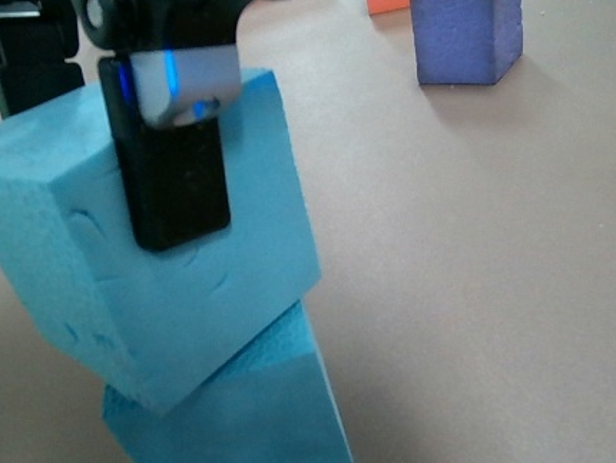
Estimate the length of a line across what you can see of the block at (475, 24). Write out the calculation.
Actual span ≈ 7.9 cm
Edge pixels: (413, 24), (522, 24)
Span in the image = 522 − 413 = 109 px
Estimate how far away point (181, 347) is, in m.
0.14
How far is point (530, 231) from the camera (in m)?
0.26
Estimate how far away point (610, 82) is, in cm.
35.5
